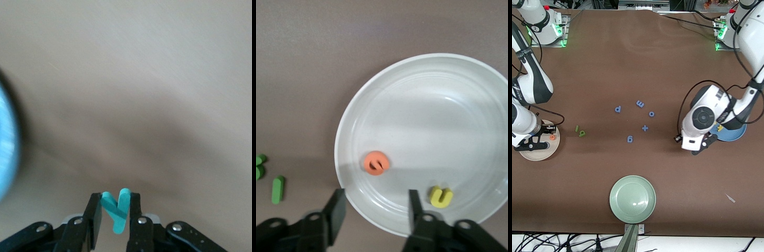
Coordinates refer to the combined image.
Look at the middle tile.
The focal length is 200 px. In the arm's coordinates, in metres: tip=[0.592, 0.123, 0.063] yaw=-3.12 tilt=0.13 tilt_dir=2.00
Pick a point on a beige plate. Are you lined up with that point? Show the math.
Beige plate: pixel (495, 105)
Going straight down, the gripper lands at: (377, 170)
Offset right in the image ≈ 0.122 m
Offset up in the image ≈ 0.068 m
Image right, in the arm's axes = (cos(yaw), sin(yaw)) = (cos(-3.12), sin(-3.12)) = (-1.000, -0.022)
Image up, in the arm's axes = (-sin(yaw), cos(yaw)) = (0.022, -1.000)
Move = offset right × image right + offset up × image up = 0.122 × (-1.000, -0.022) + 0.068 × (0.022, -1.000) = (-0.121, -0.071) m
New position = tip + move = (0.592, 0.123) + (-0.121, -0.071) = (0.471, 0.052) m
Length of the move = √((-0.121)² + (-0.071)²) = 0.140 m
Lined up (within 0.02 m)? 0.140 ≥ 0.02, so no
